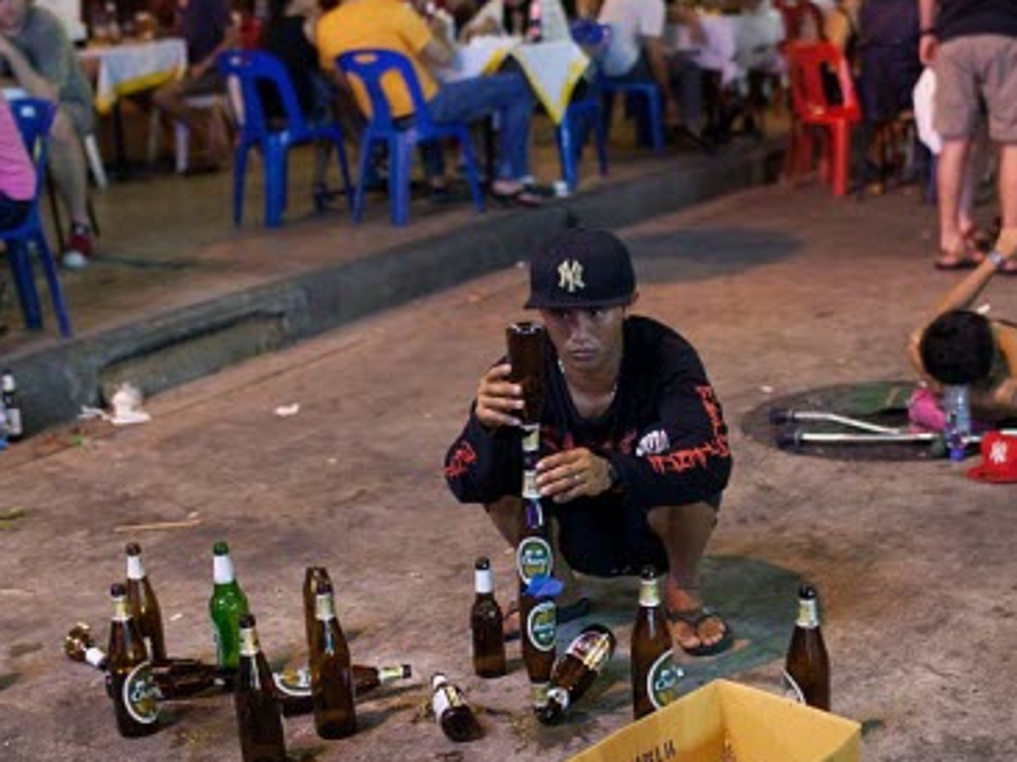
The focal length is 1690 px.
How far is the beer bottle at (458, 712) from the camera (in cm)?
400.0
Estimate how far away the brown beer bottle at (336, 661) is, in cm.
407.0
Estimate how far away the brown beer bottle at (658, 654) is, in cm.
388.3
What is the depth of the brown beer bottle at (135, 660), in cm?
417.6
